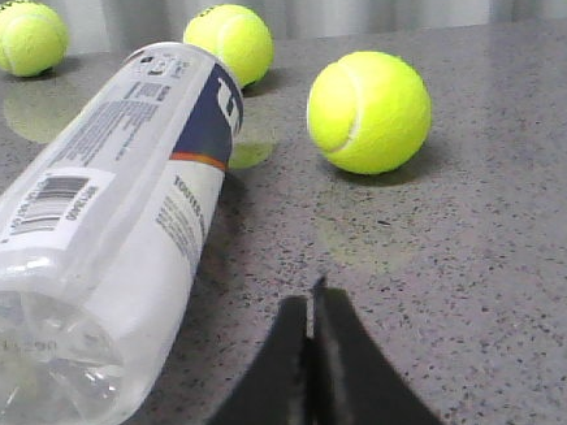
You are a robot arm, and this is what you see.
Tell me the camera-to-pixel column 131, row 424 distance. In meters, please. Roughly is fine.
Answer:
0.22 m
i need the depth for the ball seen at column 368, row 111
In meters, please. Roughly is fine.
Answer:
0.32 m
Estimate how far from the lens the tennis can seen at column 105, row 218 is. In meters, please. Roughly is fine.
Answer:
0.20 m
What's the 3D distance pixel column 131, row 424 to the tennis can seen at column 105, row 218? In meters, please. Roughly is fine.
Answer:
0.07 m
